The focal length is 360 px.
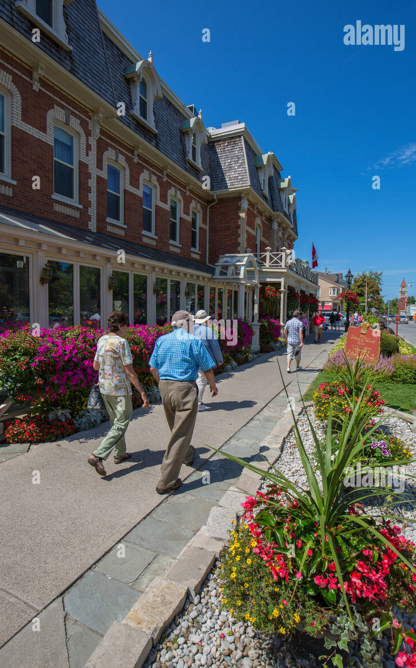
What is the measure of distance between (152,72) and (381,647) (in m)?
15.1

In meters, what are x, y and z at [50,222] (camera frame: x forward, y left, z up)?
(8.66, 3.68, 2.57)

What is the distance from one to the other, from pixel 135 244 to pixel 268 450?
915 centimetres

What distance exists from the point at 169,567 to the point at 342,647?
4.76ft

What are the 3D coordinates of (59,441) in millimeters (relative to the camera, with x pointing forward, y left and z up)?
(5203, 2167, -1574)

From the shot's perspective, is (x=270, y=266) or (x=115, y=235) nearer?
(x=115, y=235)

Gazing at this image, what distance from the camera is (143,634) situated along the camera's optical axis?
2.05 meters

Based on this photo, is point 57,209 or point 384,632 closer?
point 384,632

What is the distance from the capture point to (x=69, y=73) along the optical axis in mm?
9129

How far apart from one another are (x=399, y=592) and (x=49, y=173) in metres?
10.1

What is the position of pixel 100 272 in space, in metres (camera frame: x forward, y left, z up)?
(9.78, 2.87, 1.60)

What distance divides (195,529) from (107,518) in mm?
859

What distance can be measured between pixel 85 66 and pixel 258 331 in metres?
10.2

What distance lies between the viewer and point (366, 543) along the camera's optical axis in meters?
2.09

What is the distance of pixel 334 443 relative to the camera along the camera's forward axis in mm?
3754

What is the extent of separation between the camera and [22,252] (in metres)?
7.43

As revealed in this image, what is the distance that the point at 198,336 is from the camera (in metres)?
6.70

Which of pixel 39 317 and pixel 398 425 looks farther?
pixel 39 317

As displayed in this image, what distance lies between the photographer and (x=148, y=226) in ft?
44.3

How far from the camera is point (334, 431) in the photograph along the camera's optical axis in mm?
5013

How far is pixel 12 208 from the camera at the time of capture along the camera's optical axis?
8053 millimetres

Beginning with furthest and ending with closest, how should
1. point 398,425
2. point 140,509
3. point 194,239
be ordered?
point 194,239 → point 398,425 → point 140,509

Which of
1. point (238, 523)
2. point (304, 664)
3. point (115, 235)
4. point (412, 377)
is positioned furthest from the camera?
point (115, 235)
